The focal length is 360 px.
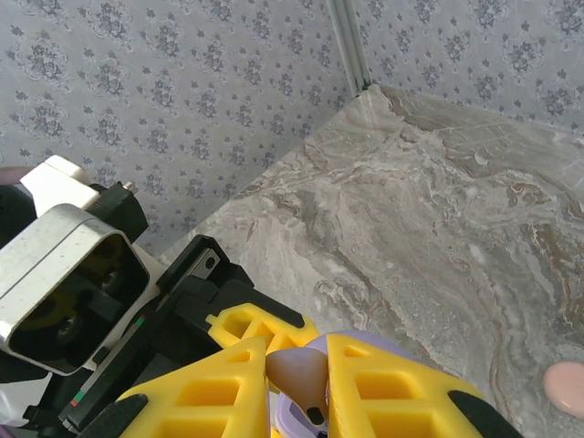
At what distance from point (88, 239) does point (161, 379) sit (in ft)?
0.174

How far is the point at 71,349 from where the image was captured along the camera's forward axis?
11.3 centimetres

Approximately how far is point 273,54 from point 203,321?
0.691 meters

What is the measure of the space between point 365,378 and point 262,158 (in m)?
0.775

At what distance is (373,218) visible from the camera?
0.570 m

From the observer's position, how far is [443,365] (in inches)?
15.73

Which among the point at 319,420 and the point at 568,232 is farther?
the point at 568,232

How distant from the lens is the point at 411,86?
2.510 ft

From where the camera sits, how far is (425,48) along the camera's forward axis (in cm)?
66.9

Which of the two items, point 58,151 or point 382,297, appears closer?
point 382,297

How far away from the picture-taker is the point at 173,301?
0.153 metres

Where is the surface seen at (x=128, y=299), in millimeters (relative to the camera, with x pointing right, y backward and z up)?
(-60, -130, -29)

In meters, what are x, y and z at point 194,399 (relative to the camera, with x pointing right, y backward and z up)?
(-0.020, -0.072, -0.037)

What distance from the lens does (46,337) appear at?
0.102 m

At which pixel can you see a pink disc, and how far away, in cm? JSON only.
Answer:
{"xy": [566, 383], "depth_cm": 33.5}

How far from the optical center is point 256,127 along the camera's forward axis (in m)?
0.776

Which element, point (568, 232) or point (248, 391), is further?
point (568, 232)

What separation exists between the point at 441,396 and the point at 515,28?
63.0cm
